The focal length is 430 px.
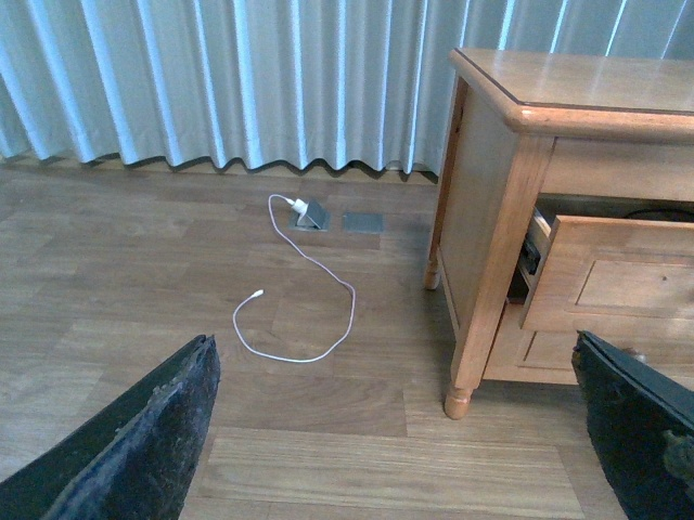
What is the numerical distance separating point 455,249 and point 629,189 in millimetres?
314

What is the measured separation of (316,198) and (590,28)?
38.73 inches

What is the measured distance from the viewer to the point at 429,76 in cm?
140.2

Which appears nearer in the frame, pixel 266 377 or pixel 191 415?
pixel 191 415

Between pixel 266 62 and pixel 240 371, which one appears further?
pixel 266 62

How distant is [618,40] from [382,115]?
754mm

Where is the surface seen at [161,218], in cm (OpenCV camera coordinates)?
(-55.3, -14.3, 128.5)

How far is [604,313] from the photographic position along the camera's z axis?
53.3 centimetres

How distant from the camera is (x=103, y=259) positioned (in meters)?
1.095

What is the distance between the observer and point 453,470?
0.642 metres

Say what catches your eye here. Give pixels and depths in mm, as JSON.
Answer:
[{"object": "pleated pale-blue curtain", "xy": [238, 76], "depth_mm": 1373}, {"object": "nightstand", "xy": [488, 218], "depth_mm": 530}]

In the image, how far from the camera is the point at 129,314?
36.48 inches

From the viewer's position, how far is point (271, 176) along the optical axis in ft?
5.184

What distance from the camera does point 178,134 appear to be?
1.515m

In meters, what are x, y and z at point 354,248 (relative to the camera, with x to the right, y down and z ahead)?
(0.020, -0.048, 1.177)

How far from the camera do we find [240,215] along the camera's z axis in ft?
4.331

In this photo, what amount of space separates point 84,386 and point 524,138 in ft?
2.635

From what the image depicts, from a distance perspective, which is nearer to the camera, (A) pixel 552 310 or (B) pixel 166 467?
(B) pixel 166 467
